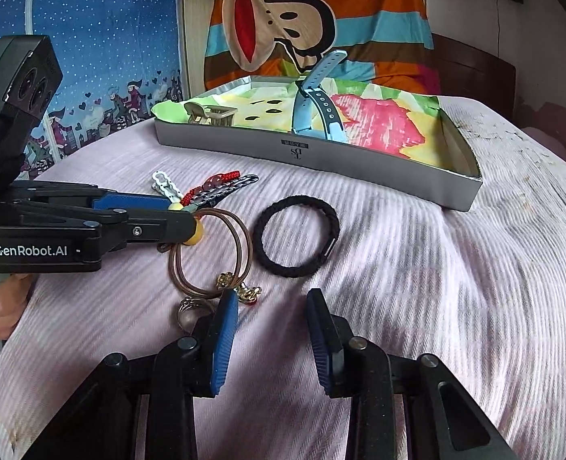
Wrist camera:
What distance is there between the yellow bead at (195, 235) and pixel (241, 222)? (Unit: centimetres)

3.1 centimeters

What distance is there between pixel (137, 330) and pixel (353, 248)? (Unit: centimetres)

12.5 centimeters

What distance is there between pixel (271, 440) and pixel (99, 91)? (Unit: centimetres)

104.1 centimeters

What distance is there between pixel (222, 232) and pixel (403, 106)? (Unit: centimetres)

34.0 centimeters

